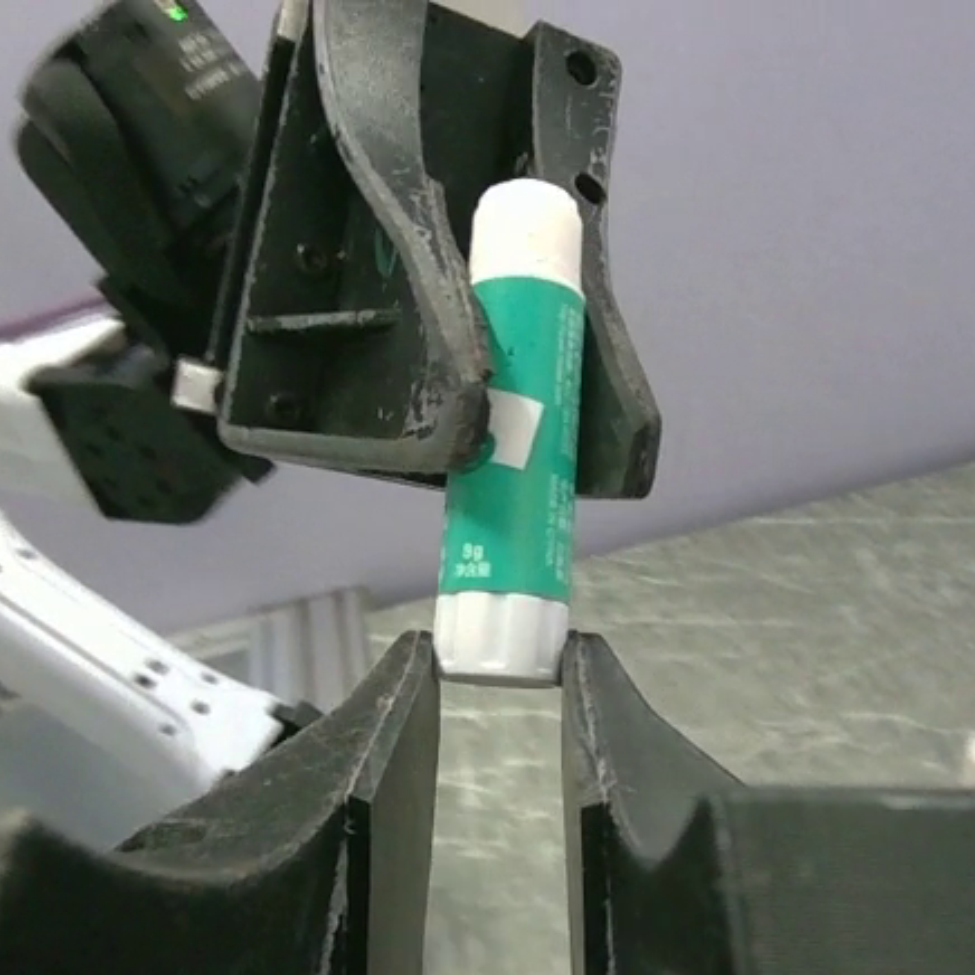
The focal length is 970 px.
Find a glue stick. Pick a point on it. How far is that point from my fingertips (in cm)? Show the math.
Where the fingertips would meet: at (507, 654), depth ≈ 14.9 cm
Glue stick: at (504, 591), depth ≈ 13.3 cm
Ahead = object depth − fingertip depth = 13.3 − 14.9 = -1.6 cm
Right of the fingertips ≈ 0.0 cm
Down from the fingertips ≈ -1.1 cm
Straight-line distance = √(ahead² + right² + down²) = √((-1.6)² + 0.0² + (-1.1)²) = 1.9 cm
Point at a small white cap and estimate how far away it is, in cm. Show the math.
Position in the image: (524, 240)
Opposite edges: (472, 234), (582, 234)
Span in the image = 582 − 472 = 110 px
True span ≈ 1.7 cm
Depth = focal length × true span / span in the image = 970 × 1.7 / 110 = 15.0 cm
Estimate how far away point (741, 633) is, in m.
0.727
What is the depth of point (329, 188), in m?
0.191
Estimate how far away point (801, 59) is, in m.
0.650
